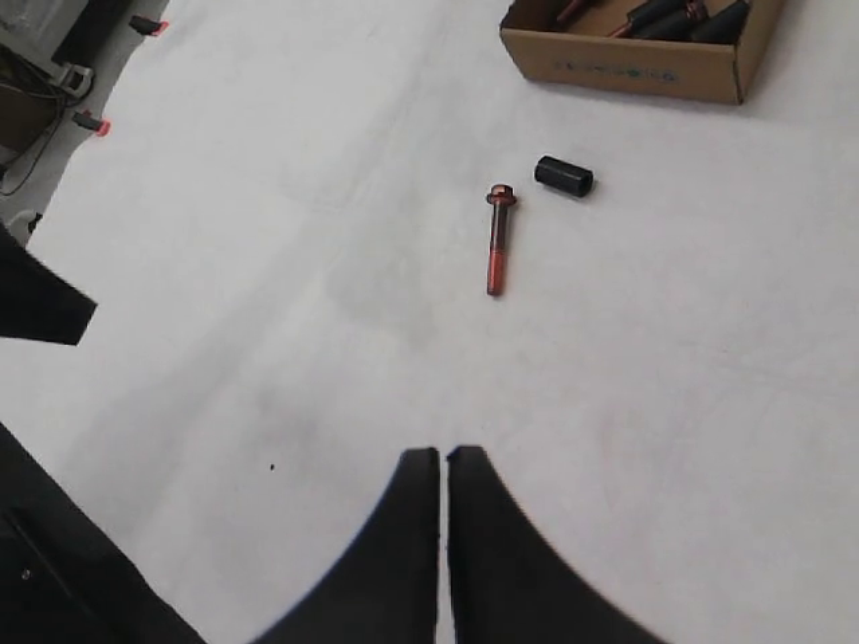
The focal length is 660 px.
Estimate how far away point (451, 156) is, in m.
0.478
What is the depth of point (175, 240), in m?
0.599
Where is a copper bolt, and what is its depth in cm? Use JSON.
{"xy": [502, 197], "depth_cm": 43.0}
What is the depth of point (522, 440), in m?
0.383
